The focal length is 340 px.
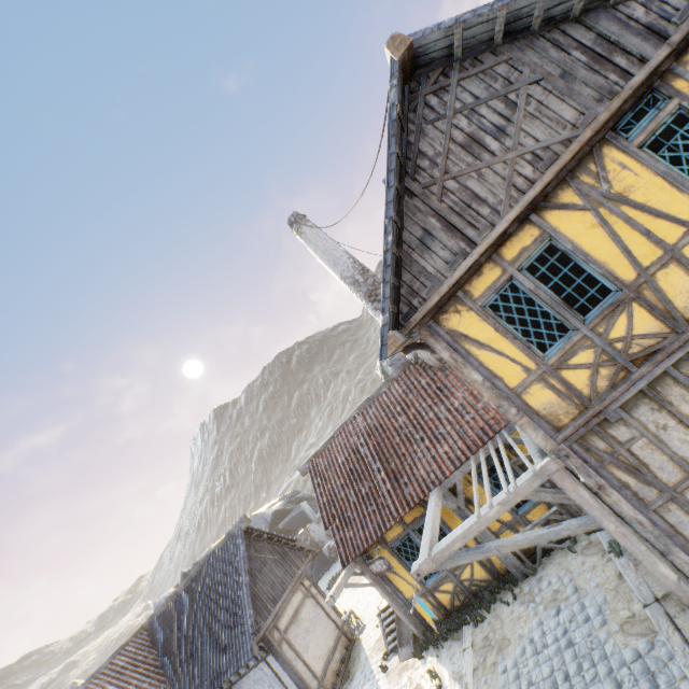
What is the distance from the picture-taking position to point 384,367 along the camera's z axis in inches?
754

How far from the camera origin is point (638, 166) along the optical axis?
4953 millimetres

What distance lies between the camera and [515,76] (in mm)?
5148

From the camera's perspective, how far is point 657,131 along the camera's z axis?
15.9ft

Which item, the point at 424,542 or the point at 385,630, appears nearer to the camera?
the point at 424,542

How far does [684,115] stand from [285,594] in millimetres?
15923

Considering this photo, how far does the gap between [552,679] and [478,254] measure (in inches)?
293

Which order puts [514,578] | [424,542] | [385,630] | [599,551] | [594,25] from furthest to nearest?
[385,630]
[514,578]
[599,551]
[424,542]
[594,25]

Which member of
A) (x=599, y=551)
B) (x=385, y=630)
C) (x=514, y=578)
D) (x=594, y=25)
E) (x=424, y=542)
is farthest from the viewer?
(x=385, y=630)

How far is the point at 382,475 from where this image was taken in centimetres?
1006

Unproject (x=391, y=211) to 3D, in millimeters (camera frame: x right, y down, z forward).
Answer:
(707, -2008, 5203)

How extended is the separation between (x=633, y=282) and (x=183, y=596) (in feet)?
57.3

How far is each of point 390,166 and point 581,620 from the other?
876 cm

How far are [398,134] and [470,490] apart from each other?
830 cm

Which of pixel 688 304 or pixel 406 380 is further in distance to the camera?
pixel 406 380

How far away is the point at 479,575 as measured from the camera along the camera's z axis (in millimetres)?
9031

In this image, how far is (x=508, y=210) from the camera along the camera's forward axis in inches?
208

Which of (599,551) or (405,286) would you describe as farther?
(599,551)

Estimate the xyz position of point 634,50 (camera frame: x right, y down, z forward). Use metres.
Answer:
(3.92, -3.98, 4.65)

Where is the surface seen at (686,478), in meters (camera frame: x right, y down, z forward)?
(4.99, 1.96, 5.03)

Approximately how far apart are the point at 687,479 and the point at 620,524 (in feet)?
3.73

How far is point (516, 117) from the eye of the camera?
16.9 ft

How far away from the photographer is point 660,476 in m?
5.14
